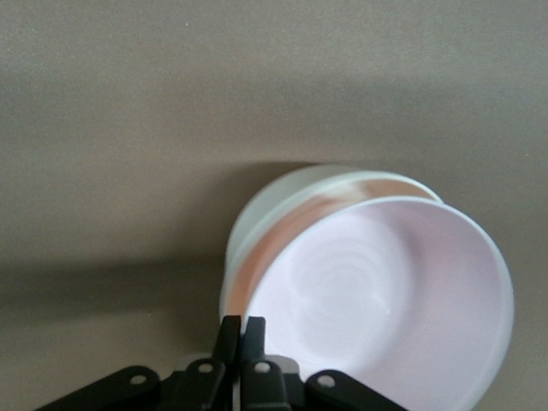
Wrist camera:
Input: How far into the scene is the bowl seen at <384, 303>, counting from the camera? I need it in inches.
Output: 7.5in.
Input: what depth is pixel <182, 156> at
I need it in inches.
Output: 7.4in.
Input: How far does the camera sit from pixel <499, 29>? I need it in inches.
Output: 8.4in.
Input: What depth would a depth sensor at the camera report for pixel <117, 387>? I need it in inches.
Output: 4.2in.
